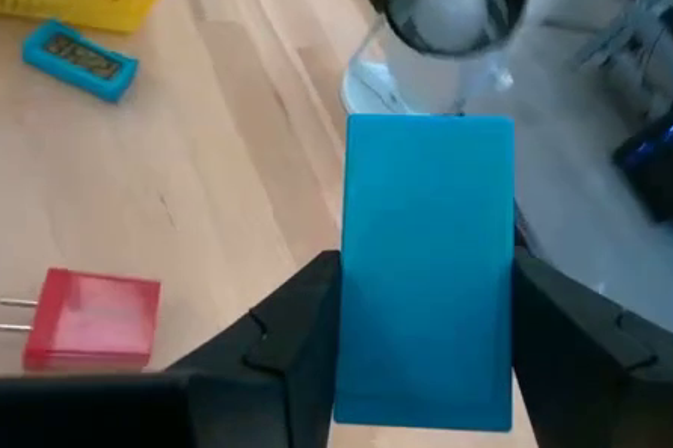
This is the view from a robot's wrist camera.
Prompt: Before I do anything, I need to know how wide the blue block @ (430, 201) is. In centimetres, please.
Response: Approximately 3.2 centimetres.

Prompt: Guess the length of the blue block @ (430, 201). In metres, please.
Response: Approximately 0.058 metres.

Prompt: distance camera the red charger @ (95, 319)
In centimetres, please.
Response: Approximately 24.6 centimetres.

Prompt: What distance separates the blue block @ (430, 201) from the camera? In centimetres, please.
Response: Approximately 9.5 centimetres.

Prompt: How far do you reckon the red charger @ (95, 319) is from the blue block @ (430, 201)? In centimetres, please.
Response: Approximately 22.5 centimetres.

